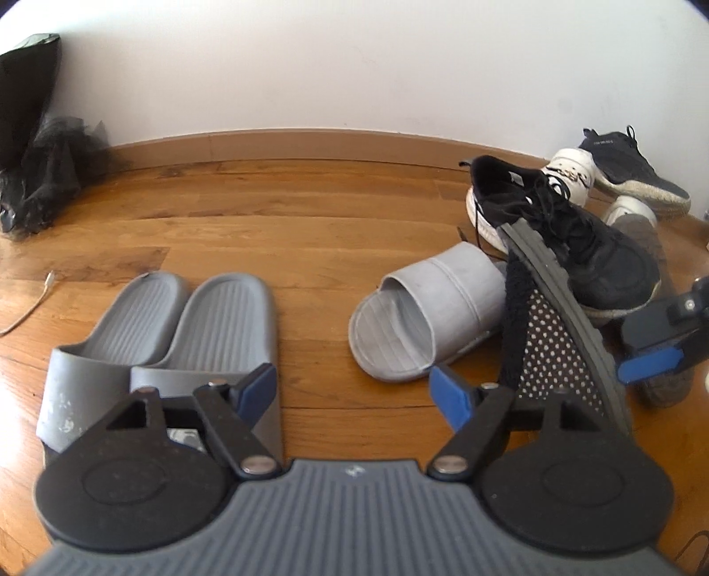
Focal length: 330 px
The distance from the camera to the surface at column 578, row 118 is 15.7 in.
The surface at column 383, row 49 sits 13.9 in from the camera.
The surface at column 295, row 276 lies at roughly 13.5 in from the camera.
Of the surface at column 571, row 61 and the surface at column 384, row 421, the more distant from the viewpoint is the surface at column 571, row 61.
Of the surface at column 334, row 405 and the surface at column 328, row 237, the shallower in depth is the surface at column 334, row 405.
